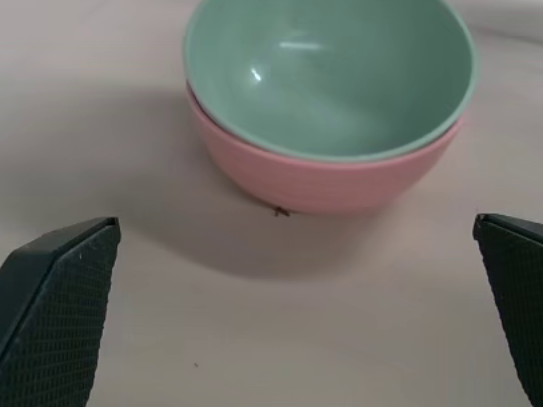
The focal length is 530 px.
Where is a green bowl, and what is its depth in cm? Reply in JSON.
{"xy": [322, 58], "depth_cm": 29.5}
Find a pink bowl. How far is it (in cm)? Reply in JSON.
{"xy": [286, 182], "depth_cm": 22.3}
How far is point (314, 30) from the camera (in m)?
0.292
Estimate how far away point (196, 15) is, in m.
0.247
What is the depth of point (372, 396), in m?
0.192
